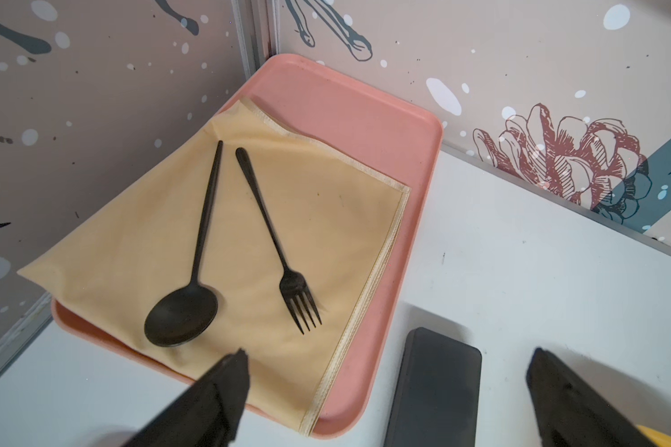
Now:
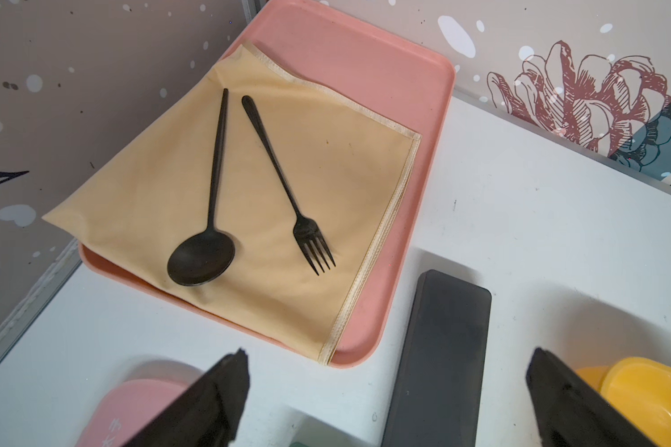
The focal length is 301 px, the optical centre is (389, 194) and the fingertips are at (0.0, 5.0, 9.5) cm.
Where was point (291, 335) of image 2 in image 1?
[271, 402]
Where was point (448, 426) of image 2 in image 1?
out of view
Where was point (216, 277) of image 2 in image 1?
[195, 337]
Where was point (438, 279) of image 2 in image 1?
[427, 338]
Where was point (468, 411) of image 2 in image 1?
out of view
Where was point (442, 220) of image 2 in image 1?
[431, 273]
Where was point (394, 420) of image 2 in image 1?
out of view
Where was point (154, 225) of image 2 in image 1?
[135, 279]
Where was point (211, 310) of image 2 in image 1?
[188, 373]
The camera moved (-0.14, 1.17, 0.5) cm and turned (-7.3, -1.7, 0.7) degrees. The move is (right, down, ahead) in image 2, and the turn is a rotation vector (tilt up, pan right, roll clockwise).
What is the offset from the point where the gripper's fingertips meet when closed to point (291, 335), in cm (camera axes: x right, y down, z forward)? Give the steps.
Same point in image 1: (271, 402)
Lens distortion: small, but non-square pixels can throw off triangulation
Depth by eye ≈ 24.0 cm
Right of the camera ≈ -7.8 cm
Down from the camera ≈ 10.5 cm
From the fingertips = (right, down, depth) - fingertips = (-7.8, 10.5, 24.0) - (0.0, 5.0, 9.5) = (-7.8, 5.5, 14.5) cm
Between the fingers? no
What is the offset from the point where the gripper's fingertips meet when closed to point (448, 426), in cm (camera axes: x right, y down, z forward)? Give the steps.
Same point in image 1: out of view, so can't triangulate
Depth by eye ≈ 24.0 cm
Right of the camera ≈ 4.7 cm
Down from the camera ≈ 17.4 cm
From the fingertips = (right, down, depth) - fingertips = (4.7, 17.4, 24.0) - (0.0, 5.0, 9.5) = (4.7, 12.4, 14.5) cm
Between the fingers? no
